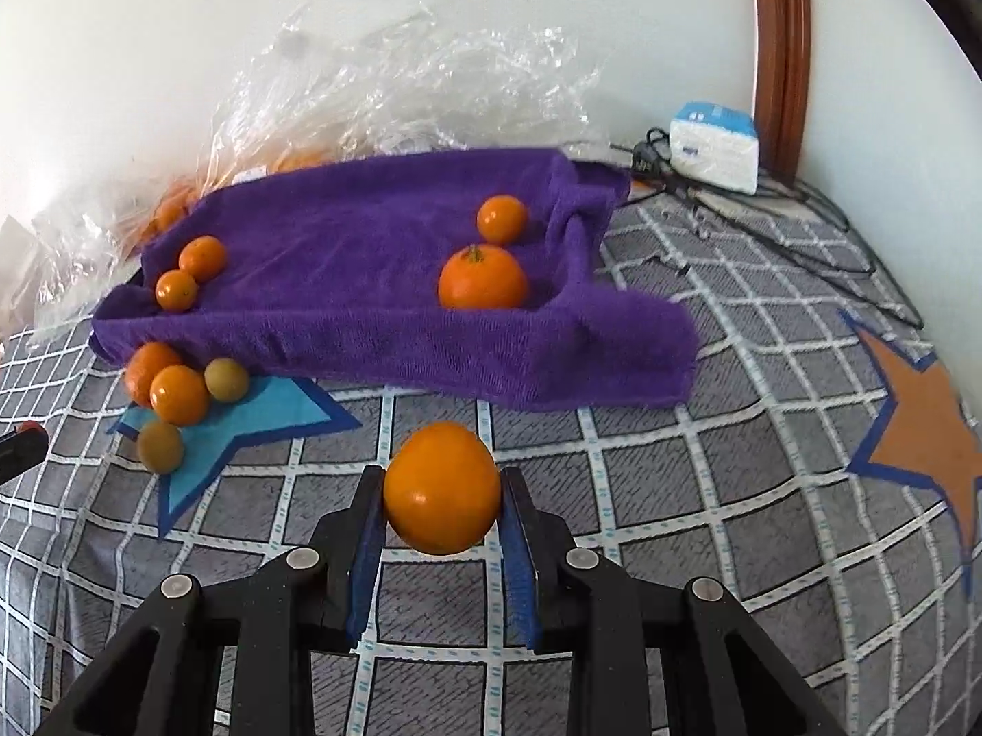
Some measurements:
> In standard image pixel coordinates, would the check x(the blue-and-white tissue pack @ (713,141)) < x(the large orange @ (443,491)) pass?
No.
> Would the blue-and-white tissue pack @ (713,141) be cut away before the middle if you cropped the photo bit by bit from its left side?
No.
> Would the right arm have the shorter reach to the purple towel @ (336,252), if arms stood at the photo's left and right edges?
No.
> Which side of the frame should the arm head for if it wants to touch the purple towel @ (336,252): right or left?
Left.
